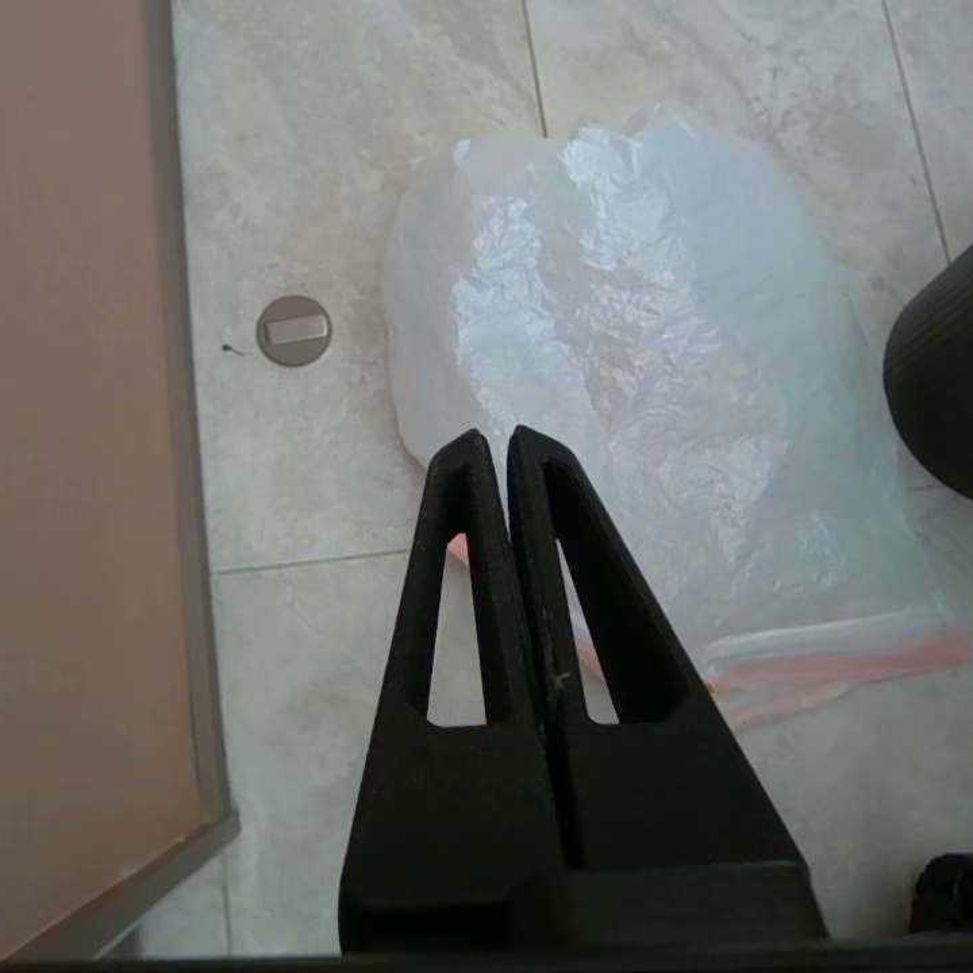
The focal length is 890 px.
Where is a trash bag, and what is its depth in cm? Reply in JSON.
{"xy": [622, 315], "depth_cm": 54.0}
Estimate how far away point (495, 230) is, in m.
0.534
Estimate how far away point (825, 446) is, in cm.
57.4
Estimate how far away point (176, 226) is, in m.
0.691
